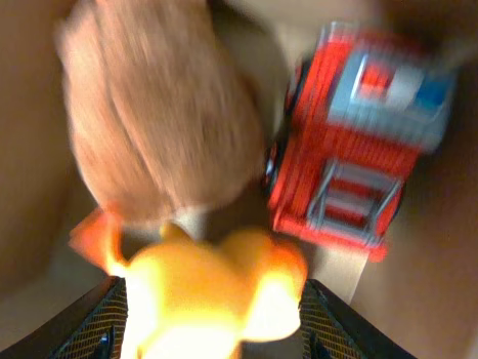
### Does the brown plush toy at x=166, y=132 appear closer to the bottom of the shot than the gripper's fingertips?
No

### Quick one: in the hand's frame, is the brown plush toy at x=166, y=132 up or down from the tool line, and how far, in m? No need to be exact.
Up 0.04 m

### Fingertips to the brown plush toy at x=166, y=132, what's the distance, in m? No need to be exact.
Roughly 0.06 m

